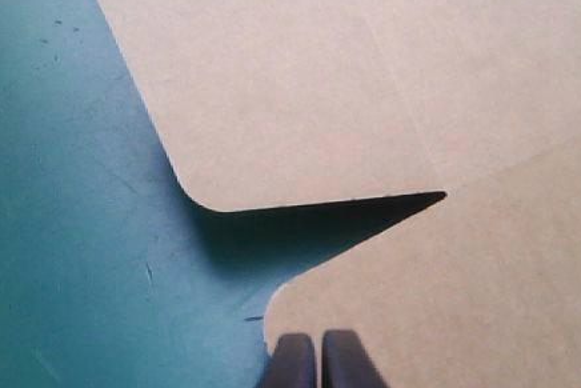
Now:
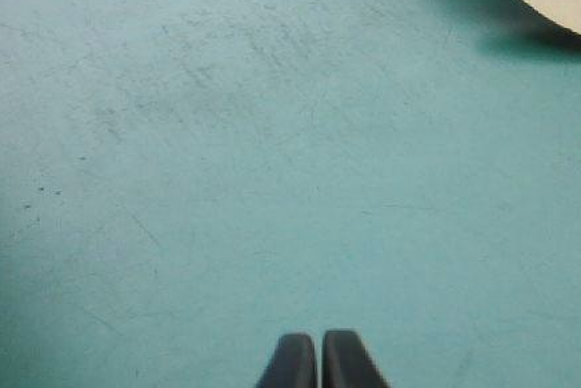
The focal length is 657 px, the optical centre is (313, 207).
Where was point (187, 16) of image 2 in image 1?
out of view
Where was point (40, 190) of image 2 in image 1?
[58, 22]
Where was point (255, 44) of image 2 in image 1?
out of view
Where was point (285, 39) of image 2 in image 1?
out of view
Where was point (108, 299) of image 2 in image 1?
[128, 157]
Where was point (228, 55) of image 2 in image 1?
out of view
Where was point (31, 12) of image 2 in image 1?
out of view
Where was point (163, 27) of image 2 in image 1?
out of view
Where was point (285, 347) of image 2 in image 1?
on the gripper
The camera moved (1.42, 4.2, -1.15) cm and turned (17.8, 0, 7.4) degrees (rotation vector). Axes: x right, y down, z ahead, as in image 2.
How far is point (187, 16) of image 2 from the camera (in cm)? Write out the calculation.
Match in image 1: out of view, so can't triangulate
Depth by eye: about 49.4 cm
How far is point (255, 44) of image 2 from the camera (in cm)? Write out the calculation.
Match in image 1: out of view, so can't triangulate
Depth by eye: about 47.1 cm
